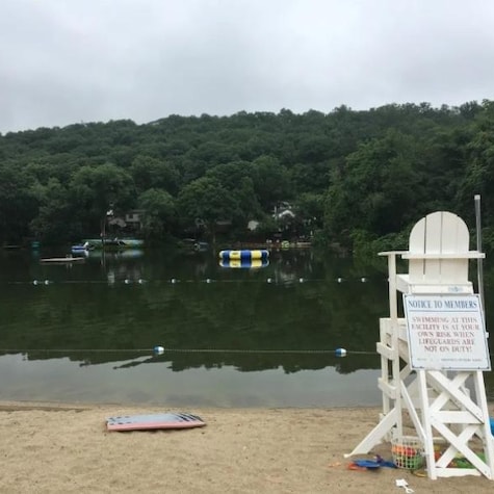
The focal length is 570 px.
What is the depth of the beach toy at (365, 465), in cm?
546.5
